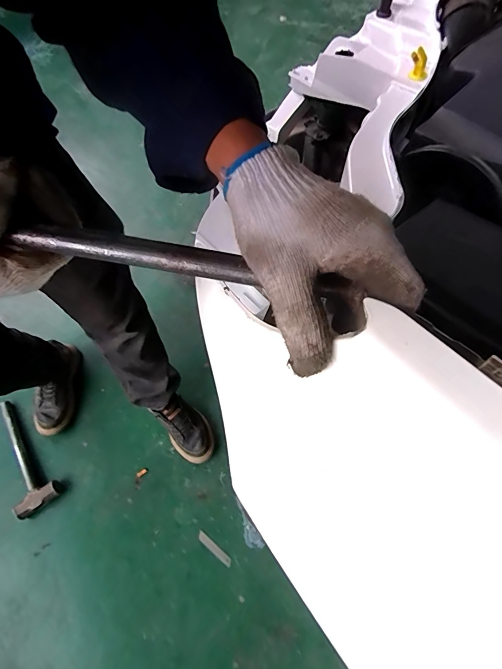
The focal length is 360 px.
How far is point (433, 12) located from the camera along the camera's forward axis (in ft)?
1.651

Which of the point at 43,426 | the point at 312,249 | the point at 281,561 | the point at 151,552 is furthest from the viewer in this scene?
the point at 43,426

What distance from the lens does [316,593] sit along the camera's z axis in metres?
0.287

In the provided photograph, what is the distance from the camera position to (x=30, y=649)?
795 millimetres

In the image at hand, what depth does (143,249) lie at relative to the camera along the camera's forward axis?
230mm

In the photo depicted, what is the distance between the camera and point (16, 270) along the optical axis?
23.2 cm

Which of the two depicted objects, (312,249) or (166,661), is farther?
(166,661)

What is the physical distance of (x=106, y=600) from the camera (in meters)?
0.831

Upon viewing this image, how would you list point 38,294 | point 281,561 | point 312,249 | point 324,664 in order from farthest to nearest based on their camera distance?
1. point 38,294
2. point 324,664
3. point 281,561
4. point 312,249

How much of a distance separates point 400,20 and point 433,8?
0.153ft

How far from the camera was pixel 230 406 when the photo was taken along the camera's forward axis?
0.378 meters

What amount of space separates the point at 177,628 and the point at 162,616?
0.043 m

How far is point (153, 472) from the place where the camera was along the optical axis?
0.966m

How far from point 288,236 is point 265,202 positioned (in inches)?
1.00

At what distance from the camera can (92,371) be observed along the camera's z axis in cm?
108.3

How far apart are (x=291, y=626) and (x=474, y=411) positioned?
89.3cm

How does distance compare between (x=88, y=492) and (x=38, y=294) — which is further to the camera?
(x=38, y=294)

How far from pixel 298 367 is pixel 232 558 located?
2.789 ft

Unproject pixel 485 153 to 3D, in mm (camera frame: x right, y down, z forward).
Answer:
(233, -180, 354)

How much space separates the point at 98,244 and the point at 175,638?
0.943 metres

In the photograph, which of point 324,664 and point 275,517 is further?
point 324,664

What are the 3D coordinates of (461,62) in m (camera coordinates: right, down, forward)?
(0.261, -0.338, 0.444)

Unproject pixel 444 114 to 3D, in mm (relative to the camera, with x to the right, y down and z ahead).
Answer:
(215, -244, 397)
